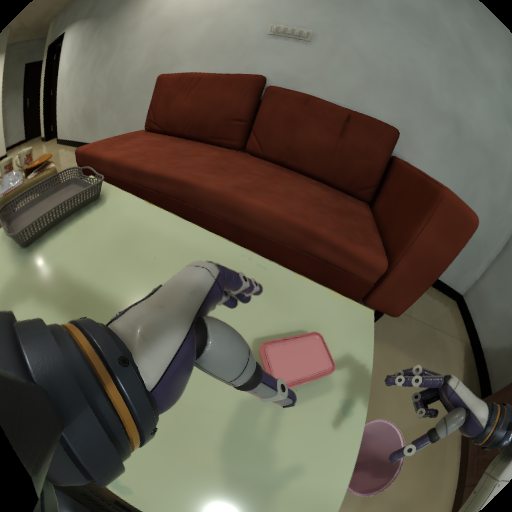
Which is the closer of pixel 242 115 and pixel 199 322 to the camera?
pixel 199 322

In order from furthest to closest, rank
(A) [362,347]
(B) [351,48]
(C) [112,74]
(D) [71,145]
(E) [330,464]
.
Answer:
(D) [71,145] > (C) [112,74] > (B) [351,48] > (A) [362,347] > (E) [330,464]

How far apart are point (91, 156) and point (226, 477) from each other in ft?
4.802

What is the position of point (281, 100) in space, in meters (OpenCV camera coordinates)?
(0.149, -0.910, 0.951)

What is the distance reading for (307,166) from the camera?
1072mm

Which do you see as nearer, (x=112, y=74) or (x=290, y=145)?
(x=290, y=145)

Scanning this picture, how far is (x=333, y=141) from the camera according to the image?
0.949 meters

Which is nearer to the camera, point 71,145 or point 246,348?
point 246,348

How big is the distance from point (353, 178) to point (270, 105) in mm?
650

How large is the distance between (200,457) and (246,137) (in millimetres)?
1442

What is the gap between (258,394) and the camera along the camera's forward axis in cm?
11.4

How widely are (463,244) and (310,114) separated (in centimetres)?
98.7

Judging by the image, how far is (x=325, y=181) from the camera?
1095 millimetres

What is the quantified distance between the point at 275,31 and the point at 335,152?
0.957 meters

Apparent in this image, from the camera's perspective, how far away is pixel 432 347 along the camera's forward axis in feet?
2.844

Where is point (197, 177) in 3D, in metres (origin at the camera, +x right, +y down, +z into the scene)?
(-0.237, -0.319, 0.766)

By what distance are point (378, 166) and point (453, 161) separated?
66.6 centimetres

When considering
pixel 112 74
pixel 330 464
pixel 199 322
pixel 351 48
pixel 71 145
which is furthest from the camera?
pixel 71 145

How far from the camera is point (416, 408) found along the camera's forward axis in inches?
6.58

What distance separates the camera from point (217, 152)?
109.9cm

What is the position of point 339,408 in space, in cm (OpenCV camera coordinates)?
(15.6, 28.4, 28.5)

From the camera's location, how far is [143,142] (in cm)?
105.0

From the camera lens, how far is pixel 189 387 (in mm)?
269
